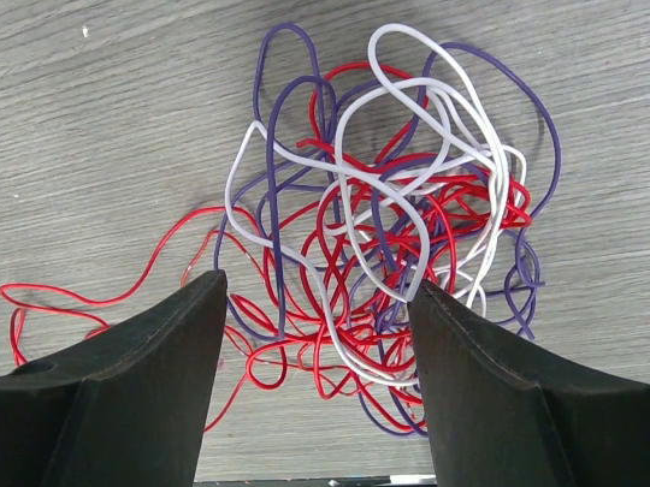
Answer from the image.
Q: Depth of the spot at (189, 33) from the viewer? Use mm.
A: Approximately 169 mm.
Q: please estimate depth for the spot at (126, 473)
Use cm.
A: Estimated at 7.8 cm.
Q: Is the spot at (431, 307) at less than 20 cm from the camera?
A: yep
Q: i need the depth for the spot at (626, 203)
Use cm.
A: It's roughly 18.6 cm from the lens.
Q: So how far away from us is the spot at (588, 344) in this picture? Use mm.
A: Roughly 227 mm from the viewpoint.
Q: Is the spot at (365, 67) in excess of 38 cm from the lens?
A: nope
